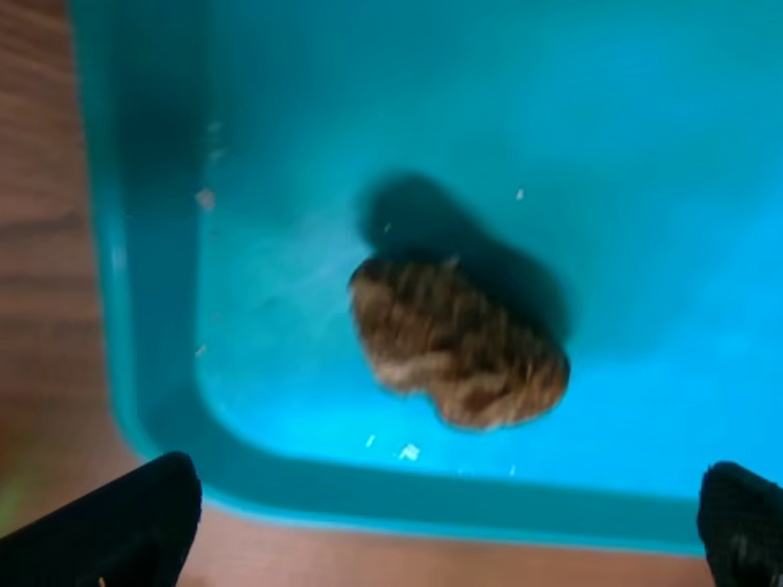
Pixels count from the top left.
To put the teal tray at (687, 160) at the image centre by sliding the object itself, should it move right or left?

left

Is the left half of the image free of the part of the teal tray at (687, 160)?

yes

